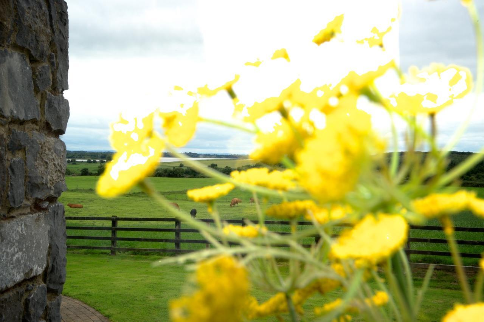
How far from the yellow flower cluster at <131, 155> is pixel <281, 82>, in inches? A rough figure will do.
4 inches
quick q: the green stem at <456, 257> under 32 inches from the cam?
yep
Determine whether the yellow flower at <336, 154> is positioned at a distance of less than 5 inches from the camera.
nope
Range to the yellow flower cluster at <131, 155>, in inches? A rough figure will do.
13 inches
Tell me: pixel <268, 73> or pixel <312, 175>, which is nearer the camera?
pixel <312, 175>
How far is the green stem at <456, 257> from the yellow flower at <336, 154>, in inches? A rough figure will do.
4 inches
